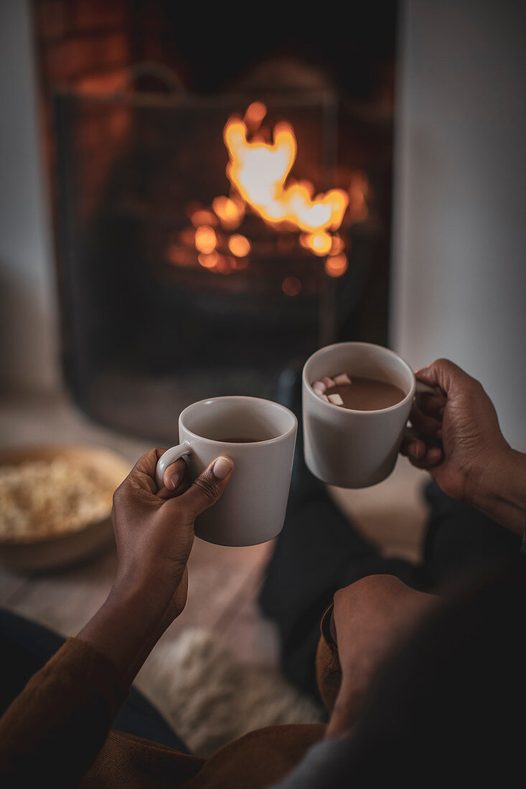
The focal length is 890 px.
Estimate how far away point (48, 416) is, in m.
1.903
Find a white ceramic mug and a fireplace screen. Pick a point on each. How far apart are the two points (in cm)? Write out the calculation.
White ceramic mug: at (250, 460), depth ≈ 64.6 cm
Fireplace screen: at (200, 245), depth ≈ 167.6 cm
Difference across the image ≈ 34.7 cm
Depth difference = 167.6 − 64.6 = 103.0 cm
Distance = √(difference across the image² + depth difference²) = √(34.7² + 103.0²) = 108.7 cm
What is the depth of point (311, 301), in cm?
163.8
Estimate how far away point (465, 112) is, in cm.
140.9
